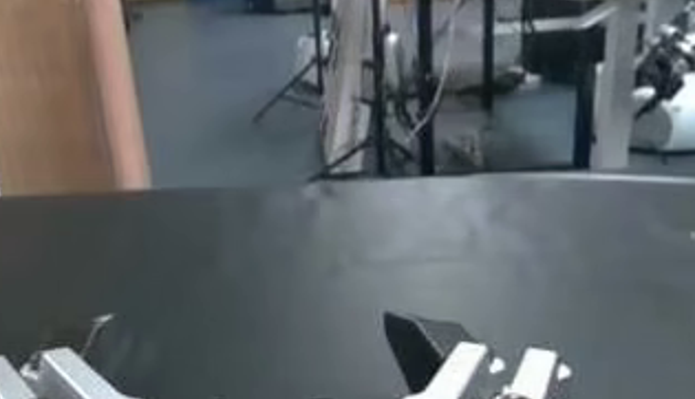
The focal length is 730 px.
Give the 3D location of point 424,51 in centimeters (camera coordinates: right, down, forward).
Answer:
(22.4, -44.7, 223.8)

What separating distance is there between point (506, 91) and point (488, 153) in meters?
0.870

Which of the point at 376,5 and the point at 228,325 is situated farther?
the point at 376,5

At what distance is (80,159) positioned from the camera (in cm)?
203.2

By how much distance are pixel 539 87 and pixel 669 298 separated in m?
3.472

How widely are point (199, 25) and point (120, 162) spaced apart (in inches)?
171.70

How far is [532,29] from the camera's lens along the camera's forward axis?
12.712 feet

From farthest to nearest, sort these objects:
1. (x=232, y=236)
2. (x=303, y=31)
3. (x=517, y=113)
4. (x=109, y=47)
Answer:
(x=303, y=31) → (x=517, y=113) → (x=109, y=47) → (x=232, y=236)

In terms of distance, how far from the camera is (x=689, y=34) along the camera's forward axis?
74.49 inches

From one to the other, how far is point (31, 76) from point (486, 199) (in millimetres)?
1630

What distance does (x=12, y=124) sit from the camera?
1884 mm

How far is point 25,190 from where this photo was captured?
197.0 centimetres

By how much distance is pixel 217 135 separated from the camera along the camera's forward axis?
338.0cm

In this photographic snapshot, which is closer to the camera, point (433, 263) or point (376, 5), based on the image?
point (433, 263)

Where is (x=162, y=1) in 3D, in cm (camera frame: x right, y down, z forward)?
(-180.1, -193.9, 681.5)

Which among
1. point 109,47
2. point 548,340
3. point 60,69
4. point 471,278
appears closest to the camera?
point 548,340

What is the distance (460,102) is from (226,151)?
1.179m

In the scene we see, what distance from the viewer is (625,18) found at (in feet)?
5.285

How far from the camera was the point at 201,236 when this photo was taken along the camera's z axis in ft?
1.818

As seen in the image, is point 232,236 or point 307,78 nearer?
point 232,236

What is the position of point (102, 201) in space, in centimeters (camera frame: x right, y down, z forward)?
(-21.8, 0.2, 62.2)

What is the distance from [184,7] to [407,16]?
4.576 meters

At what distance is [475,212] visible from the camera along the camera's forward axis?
0.576 m
